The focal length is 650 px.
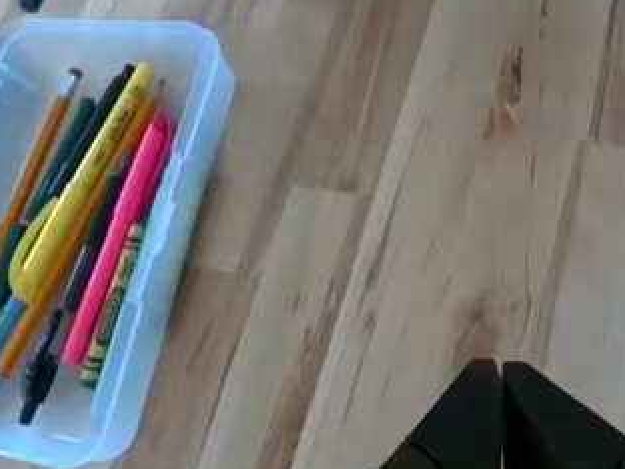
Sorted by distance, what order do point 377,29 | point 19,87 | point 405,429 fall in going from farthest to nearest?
point 19,87, point 377,29, point 405,429

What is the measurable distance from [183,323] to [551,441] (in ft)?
0.892

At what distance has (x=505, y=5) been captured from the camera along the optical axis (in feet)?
1.056

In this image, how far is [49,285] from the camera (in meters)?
0.354

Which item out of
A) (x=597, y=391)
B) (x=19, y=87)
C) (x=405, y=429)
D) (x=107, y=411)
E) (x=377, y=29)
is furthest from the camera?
(x=19, y=87)

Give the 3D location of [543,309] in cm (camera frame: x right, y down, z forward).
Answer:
(9.6, 3.1, 25.9)

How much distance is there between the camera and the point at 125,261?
34.2 cm

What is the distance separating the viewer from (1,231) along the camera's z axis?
0.383 metres

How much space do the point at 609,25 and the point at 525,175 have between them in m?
0.087

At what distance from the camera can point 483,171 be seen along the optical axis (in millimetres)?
293

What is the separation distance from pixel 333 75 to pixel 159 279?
13.4 centimetres

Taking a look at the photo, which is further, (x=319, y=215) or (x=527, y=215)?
(x=319, y=215)

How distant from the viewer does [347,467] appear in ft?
0.882

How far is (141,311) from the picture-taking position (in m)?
0.313

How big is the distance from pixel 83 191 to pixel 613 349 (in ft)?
0.886

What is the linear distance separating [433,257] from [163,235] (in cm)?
12.2

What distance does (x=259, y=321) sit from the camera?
311mm

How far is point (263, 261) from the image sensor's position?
32.2 cm

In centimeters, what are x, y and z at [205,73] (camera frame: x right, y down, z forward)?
(-5.0, -7.8, 34.0)

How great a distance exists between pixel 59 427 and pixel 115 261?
0.270ft

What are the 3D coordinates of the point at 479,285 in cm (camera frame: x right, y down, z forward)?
(7.2, 2.2, 27.4)

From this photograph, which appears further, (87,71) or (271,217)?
(87,71)

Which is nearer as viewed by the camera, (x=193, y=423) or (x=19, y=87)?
(x=193, y=423)
